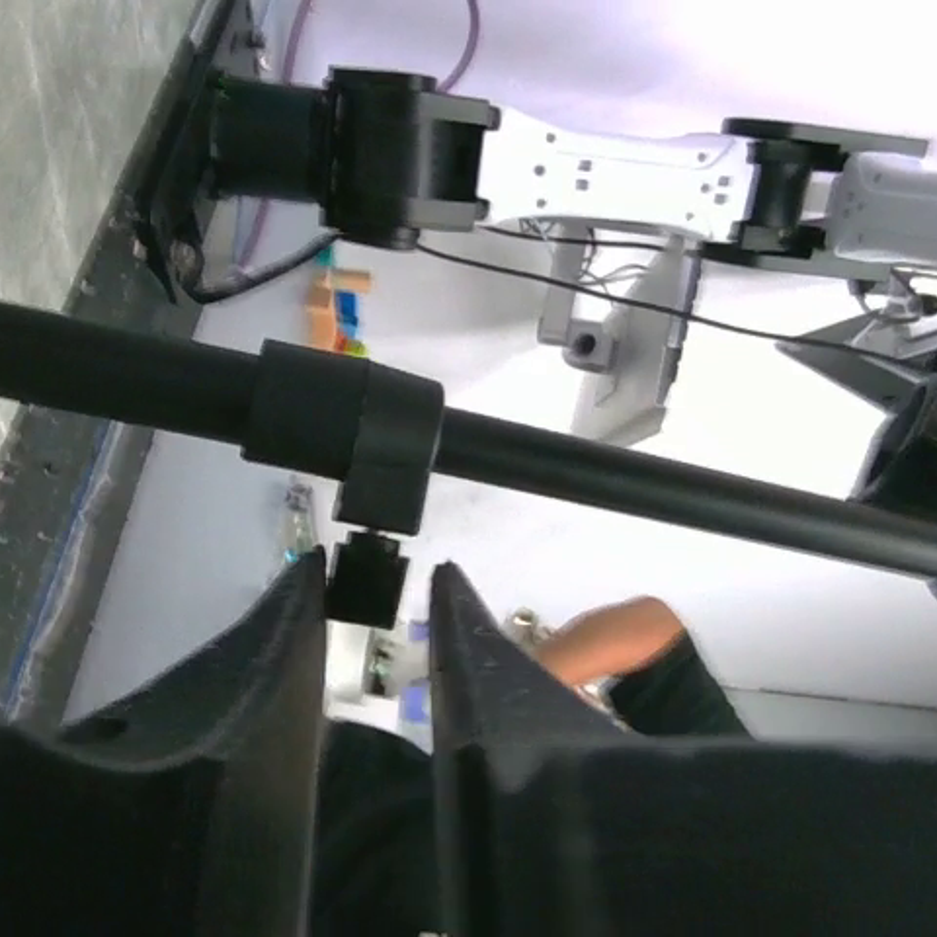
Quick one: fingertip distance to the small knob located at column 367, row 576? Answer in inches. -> roughly 0.5 in
